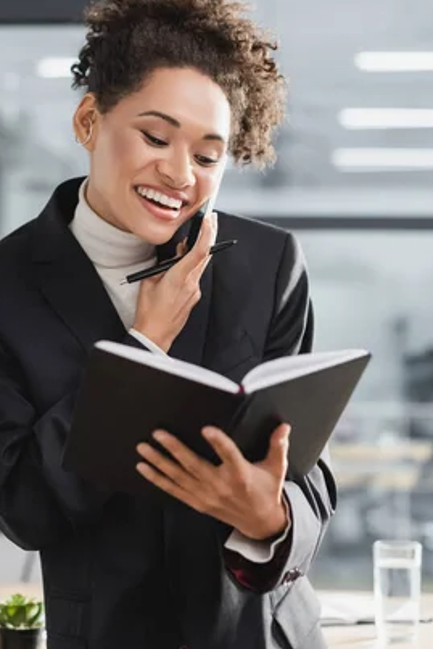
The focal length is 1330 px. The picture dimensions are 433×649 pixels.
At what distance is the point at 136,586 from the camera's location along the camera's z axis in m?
1.57

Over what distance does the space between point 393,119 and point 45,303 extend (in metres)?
2.82

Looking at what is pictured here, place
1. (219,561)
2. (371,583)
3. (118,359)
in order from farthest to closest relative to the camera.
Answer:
(371,583)
(219,561)
(118,359)

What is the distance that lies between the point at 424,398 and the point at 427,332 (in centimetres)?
21

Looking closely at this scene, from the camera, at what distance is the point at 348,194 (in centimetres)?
427

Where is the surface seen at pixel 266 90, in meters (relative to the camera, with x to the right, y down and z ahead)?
(0.06, -0.30, 1.72)

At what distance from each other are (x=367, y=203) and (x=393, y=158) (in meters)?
0.17

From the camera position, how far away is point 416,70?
14.0 ft

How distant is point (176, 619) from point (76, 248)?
472 millimetres

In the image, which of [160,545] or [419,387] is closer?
[160,545]

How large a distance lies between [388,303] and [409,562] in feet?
6.97

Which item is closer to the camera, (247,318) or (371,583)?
(247,318)

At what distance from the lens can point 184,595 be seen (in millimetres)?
1550

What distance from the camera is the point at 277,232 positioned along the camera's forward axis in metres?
1.72

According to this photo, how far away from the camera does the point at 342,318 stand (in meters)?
4.24

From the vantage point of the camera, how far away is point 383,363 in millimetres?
4251

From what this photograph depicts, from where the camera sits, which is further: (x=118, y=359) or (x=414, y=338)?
(x=414, y=338)

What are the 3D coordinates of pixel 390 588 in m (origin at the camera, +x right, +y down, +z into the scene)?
(0.29, 0.44, 2.23)

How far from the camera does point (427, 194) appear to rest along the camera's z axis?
13.9ft

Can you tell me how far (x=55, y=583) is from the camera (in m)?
1.58

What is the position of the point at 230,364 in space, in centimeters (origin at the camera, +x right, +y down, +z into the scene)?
(2, 5, 161)

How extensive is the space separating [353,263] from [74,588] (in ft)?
9.18

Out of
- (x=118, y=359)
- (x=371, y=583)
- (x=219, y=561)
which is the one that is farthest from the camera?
(x=371, y=583)
